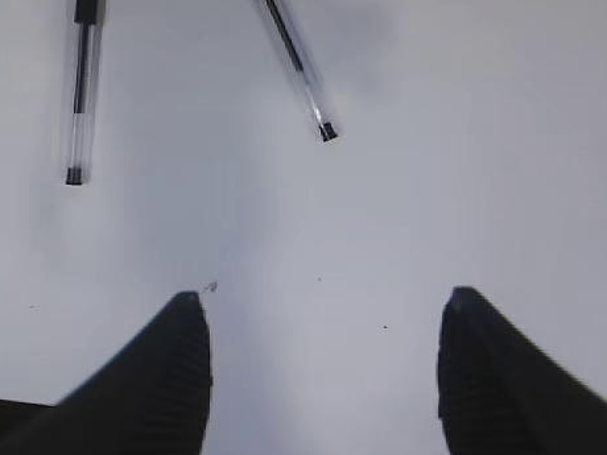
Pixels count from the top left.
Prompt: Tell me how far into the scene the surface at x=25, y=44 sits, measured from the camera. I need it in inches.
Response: 13.2 in

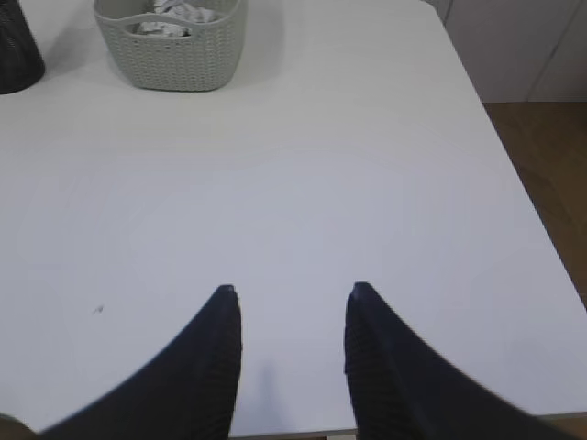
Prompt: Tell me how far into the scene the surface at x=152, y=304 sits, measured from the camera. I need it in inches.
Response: 14.2 in

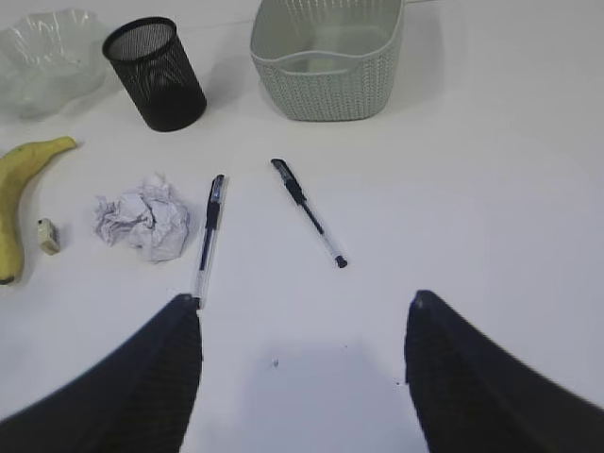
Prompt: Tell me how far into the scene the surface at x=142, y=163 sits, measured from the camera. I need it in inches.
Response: 21.1 in

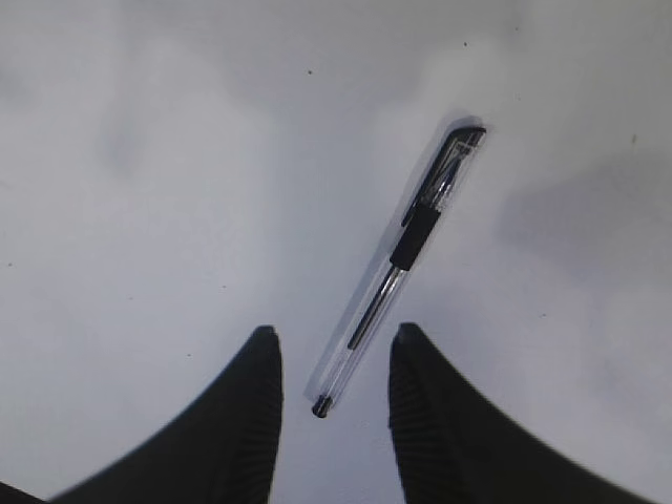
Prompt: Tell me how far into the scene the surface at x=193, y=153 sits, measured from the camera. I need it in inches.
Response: 8.8 in

